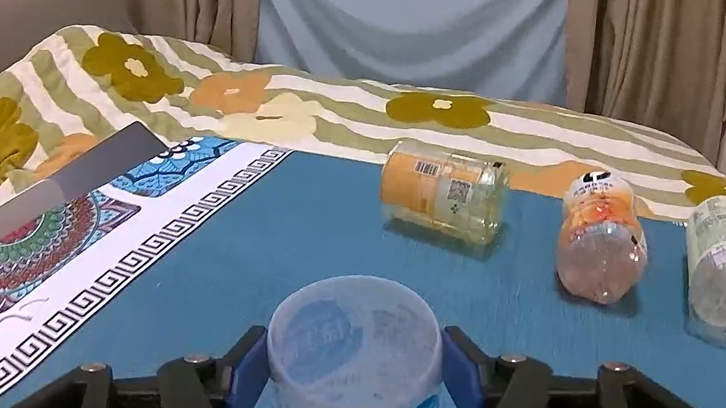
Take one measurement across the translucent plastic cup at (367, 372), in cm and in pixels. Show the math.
Actual size ≈ 4.5 cm
Edge pixels: (271, 372), (440, 372)
Size in the image = 440 − 271 = 169 px
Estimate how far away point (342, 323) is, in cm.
14.4
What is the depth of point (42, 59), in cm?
103.6
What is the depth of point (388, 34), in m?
1.590
